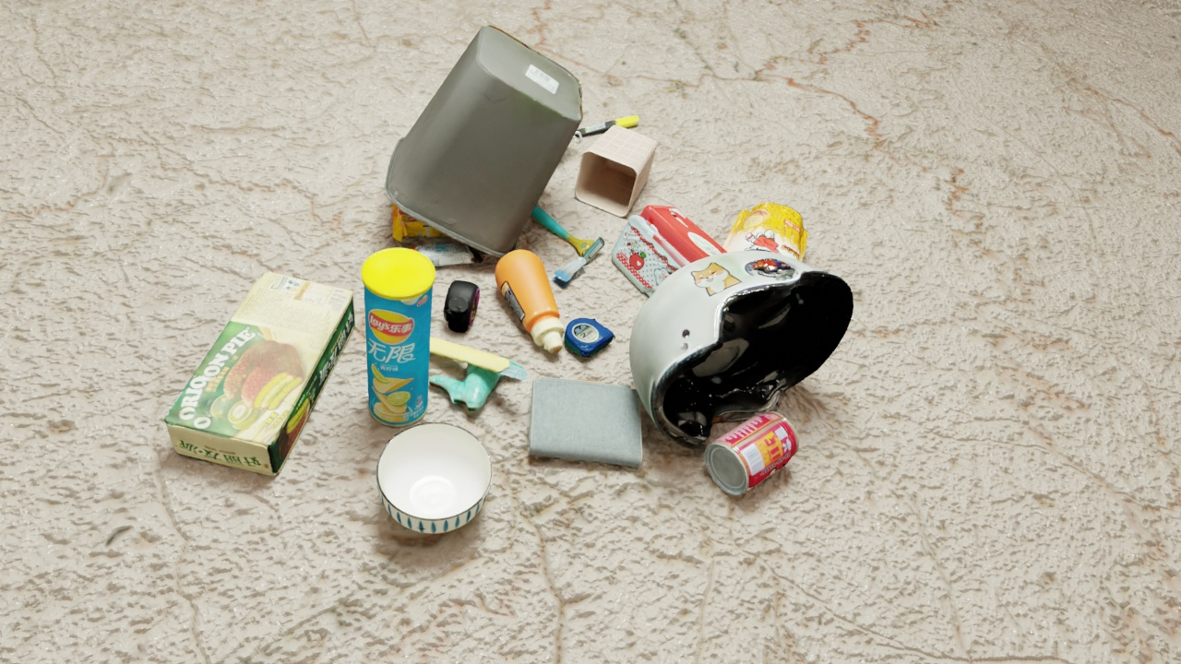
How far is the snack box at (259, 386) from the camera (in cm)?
94.5
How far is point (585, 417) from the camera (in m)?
0.962
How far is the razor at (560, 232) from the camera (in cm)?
121.3
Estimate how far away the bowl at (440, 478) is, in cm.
87.3
